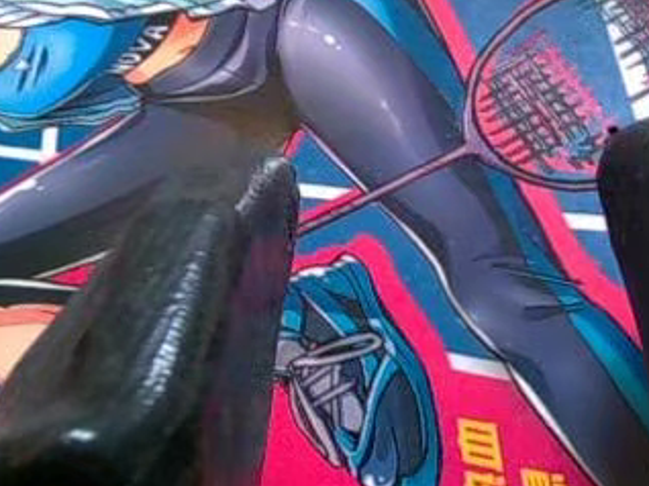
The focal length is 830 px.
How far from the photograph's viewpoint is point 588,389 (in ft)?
0.362

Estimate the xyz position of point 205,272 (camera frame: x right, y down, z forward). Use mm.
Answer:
(-10, 2, 69)

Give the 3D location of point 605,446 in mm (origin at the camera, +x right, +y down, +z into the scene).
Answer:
(37, 27, 107)

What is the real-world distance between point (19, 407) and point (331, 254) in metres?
0.071

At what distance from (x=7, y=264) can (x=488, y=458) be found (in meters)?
0.085

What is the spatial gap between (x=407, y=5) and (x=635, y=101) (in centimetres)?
4.7

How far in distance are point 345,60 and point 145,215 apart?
8.0 cm

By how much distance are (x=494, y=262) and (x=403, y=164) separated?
24 millimetres

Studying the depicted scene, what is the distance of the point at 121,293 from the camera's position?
6.7 cm

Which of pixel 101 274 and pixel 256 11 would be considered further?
pixel 256 11

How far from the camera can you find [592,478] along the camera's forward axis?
0.106 metres

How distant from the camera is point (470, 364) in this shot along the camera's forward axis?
0.383ft

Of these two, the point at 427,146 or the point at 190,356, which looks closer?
the point at 190,356

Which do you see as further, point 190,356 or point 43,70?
point 43,70

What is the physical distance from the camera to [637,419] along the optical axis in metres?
0.107

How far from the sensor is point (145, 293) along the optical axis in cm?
6.6

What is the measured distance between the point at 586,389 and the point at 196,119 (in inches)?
3.27

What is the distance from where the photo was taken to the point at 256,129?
14.8 centimetres

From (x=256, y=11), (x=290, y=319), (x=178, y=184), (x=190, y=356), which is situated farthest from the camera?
(x=256, y=11)

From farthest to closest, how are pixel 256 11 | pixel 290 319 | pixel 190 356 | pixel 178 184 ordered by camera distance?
pixel 256 11 → pixel 290 319 → pixel 178 184 → pixel 190 356

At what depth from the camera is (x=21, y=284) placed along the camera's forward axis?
142 millimetres

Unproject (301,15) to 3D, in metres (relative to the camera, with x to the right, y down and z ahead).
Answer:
(-0.005, -0.043, 0.157)

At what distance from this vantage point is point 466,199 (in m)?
0.129
